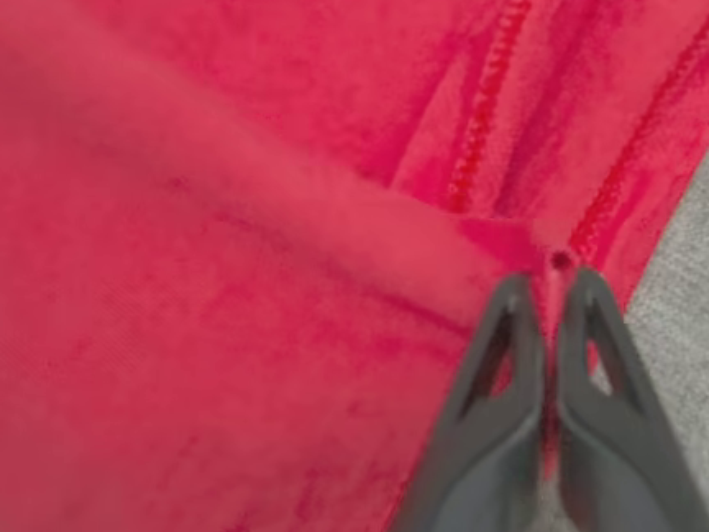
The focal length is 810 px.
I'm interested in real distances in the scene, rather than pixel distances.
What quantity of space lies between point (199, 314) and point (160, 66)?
1.79 inches

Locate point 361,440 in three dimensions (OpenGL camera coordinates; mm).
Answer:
(2, -27, -129)

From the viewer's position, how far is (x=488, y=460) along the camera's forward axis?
0.07m

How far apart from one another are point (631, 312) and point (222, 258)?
7.0 cm

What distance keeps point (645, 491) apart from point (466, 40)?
0.10 m

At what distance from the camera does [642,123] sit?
0.457 ft

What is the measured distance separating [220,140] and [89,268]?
30 millimetres

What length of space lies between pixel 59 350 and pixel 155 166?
0.03 meters

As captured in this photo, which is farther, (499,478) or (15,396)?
(15,396)

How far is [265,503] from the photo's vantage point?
12.9 cm

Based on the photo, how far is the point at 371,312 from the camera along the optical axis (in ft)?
0.44

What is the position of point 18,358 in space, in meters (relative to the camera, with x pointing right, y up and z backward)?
(-0.053, -0.015, -0.143)

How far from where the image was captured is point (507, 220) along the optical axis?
125mm

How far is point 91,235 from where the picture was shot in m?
0.15

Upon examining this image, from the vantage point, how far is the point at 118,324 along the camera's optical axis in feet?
0.46

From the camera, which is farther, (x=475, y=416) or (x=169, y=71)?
(x=169, y=71)

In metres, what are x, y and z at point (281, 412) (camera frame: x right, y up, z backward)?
(-0.011, -0.023, -0.132)

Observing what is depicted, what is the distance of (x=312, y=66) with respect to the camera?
0.15 meters

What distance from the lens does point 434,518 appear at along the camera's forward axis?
0.07 meters
